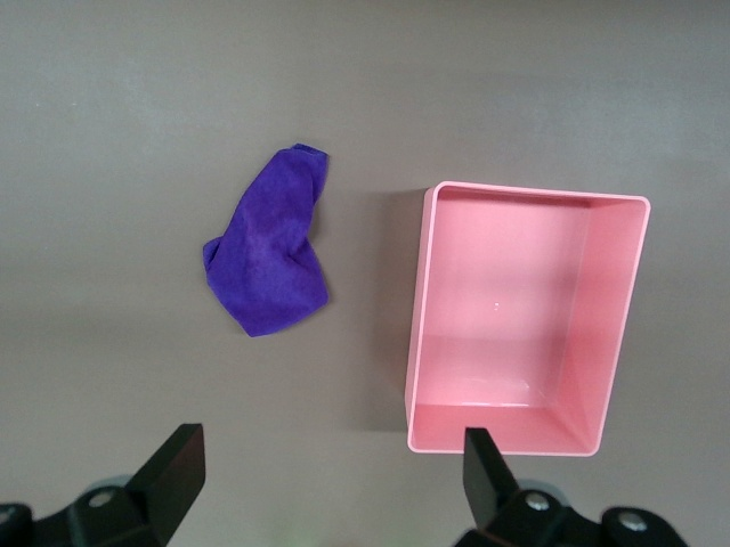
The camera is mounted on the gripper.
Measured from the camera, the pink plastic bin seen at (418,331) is 20.7 inches away.
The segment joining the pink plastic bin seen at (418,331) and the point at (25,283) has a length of 19.8 inches.
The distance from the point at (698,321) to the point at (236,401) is 26.0 inches.
